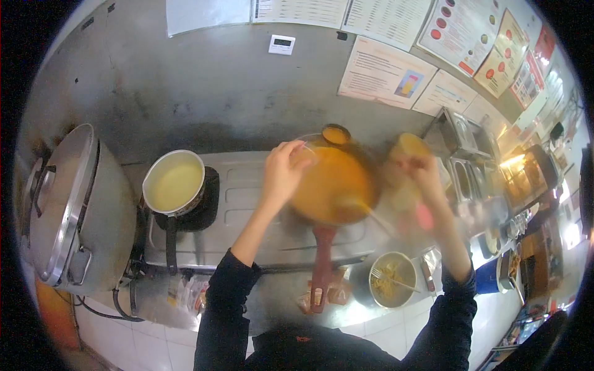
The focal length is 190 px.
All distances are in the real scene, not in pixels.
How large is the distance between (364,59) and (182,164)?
619 mm

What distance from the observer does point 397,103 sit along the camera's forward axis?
1.835ft

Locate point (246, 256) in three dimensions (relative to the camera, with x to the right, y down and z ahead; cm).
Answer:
(-9.9, 11.1, 30.0)

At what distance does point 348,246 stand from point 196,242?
438 millimetres

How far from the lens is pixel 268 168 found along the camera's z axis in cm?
30.6

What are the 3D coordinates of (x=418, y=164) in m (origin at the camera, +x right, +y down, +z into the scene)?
(0.215, -0.051, 0.310)

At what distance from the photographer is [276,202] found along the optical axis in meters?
0.30

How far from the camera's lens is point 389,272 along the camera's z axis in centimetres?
57.8

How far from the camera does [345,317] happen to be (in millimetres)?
522

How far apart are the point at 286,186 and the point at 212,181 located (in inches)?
13.38

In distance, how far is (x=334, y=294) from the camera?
53.3 centimetres

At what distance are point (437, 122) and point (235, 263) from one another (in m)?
0.89

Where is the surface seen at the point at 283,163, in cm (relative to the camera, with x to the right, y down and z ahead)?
(-3.3, -4.5, 30.5)

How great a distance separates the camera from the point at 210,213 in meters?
0.48

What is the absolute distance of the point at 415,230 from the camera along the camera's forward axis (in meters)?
0.67

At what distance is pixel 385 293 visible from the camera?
1.778ft
